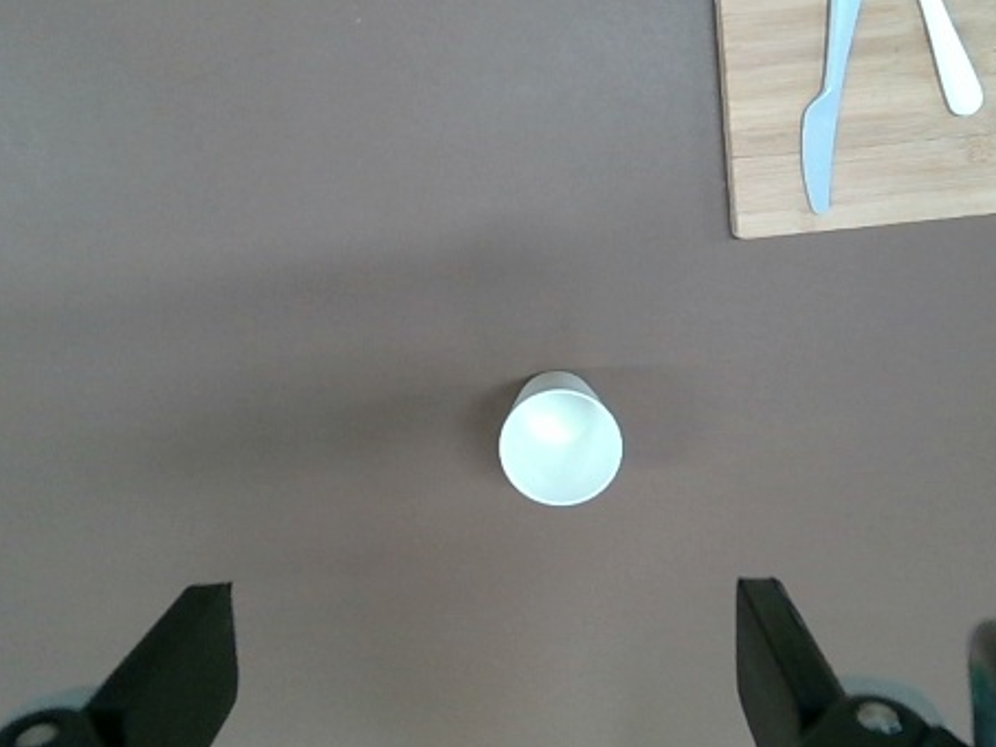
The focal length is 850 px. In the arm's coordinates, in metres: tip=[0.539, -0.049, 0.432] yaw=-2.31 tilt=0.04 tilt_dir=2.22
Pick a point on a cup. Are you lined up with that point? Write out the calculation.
Cup: at (559, 444)
Spot straight below the gripper: (524, 272)
Error right in the picture ~ 0.023 m
Error up in the picture ~ -0.104 m
Picture right, in the arm's axes = (cos(yaw), sin(yaw)) = (cos(-2.31), sin(-2.31)) = (-0.674, -0.739)
Picture up, in the arm's axes = (-sin(yaw), cos(yaw)) = (0.739, -0.674)
Move = error right * picture right + error up * picture up = 0.023 * (-0.674, -0.739) + (-0.104) * (0.739, -0.674) = (-0.092, 0.053) m
Goal = tip + move = (0.539, -0.049) + (-0.092, 0.053) = (0.447, 0.004) m
Length of the move = sqrt((-0.092)**2 + 0.053**2) = 0.106 m
Lined up (within 0.02 m)? 0.106 >= 0.02, so no
